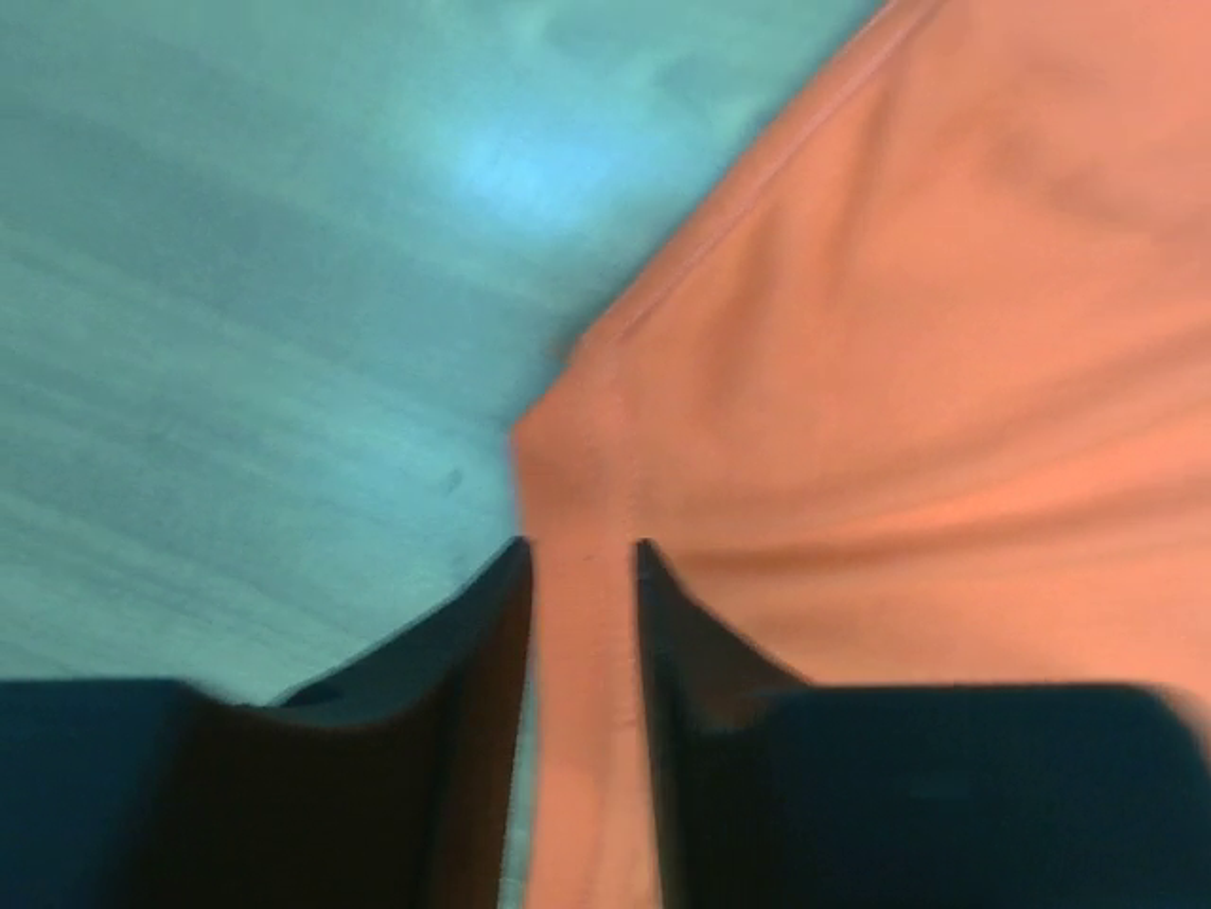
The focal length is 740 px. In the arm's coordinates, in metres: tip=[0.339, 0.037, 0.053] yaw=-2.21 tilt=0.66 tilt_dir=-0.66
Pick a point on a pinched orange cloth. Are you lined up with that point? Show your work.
Pinched orange cloth: at (897, 396)
Spot straight below the gripper: (586, 492)
Offset right in the picture ≈ 0.077 m
Offset up in the picture ≈ 0.024 m
Picture right, in the arm's axes = (cos(yaw), sin(yaw)) = (cos(-2.21), sin(-2.21)) = (-0.597, -0.803)
Picture up, in the arm's axes = (-sin(yaw), cos(yaw)) = (0.803, -0.597)
Move = offset right * picture right + offset up * picture up = 0.077 * (-0.597, -0.803) + 0.024 * (0.803, -0.597) = (-0.027, -0.076) m
New position = tip + move = (0.339, 0.037) + (-0.027, -0.076) = (0.312, -0.039) m
Length of the move = sqrt((-0.027)^2 + (-0.076)^2) = 0.081 m
Lined up (within 0.02 m)? 0.081 >= 0.02, so no
